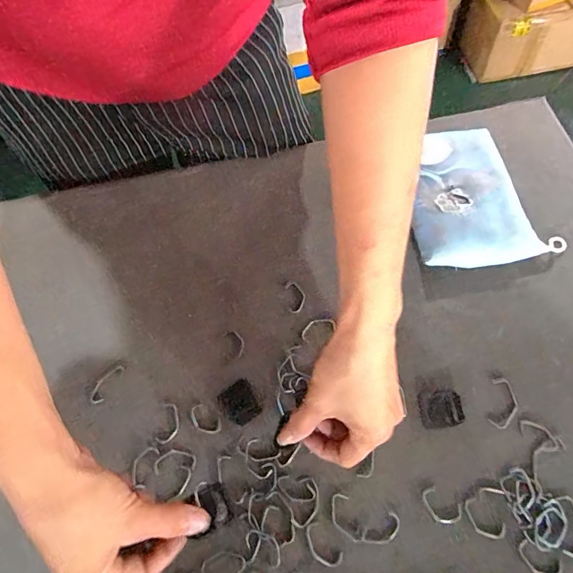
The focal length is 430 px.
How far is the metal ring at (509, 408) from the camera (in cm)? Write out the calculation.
Endpoints: (504, 377), (499, 429)
True size ≈ 4.5 cm
Size in the image = √((504 - 499)² + (429 - 377)²) = 52 px
Depth = focal length × true size / size in the image = 430 × 4.5 / 52 = 37.2 cm
